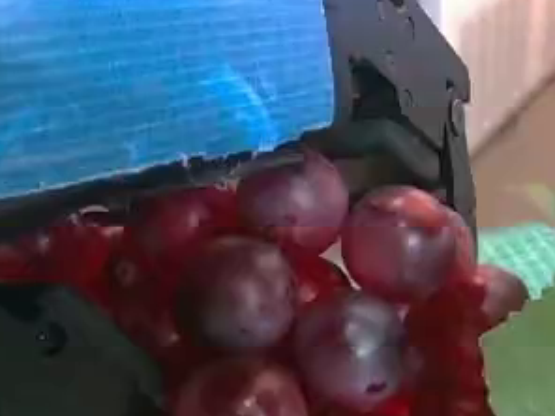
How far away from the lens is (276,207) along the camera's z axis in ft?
0.341

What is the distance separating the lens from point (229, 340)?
9.5cm

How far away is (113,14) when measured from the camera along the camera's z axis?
0.222 feet

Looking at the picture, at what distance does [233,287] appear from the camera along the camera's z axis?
0.095 meters

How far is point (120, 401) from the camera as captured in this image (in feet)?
0.292

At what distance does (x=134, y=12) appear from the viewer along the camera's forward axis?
0.069 meters

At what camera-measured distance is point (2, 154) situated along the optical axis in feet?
0.206

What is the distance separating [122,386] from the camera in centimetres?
8.9

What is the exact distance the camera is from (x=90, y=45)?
67 millimetres
